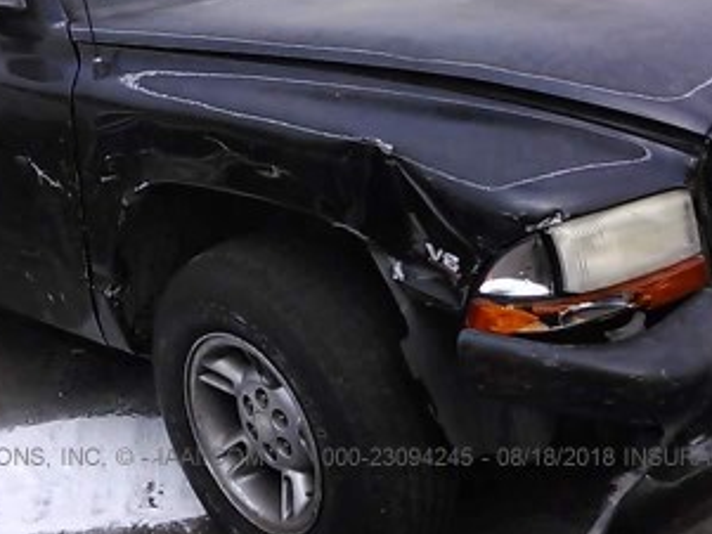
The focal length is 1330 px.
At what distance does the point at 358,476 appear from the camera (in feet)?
8.93

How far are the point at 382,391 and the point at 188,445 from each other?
696mm

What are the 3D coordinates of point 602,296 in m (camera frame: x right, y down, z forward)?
(0.44, 0.05, 2.39)

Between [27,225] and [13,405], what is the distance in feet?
2.97

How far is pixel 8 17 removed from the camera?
331cm

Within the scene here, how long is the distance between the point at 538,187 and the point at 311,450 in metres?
0.81

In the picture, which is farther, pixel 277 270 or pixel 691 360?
pixel 277 270

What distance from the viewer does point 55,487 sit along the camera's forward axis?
3655 millimetres

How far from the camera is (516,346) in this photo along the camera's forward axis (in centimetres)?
238

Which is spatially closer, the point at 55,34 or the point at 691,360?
the point at 691,360

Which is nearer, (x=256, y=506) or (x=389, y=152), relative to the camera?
(x=389, y=152)

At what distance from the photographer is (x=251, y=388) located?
2.96 meters

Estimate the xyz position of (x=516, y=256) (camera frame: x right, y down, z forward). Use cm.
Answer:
(29, -2, 239)

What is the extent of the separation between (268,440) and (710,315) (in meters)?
1.02

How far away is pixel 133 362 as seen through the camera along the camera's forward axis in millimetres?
4405

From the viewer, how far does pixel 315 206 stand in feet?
8.70

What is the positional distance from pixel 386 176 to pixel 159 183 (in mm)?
693

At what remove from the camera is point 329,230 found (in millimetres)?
2821

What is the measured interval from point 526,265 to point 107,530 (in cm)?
156

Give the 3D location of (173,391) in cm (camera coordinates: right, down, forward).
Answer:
(-43, 29, 313)

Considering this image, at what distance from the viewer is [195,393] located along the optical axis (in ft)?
10.2
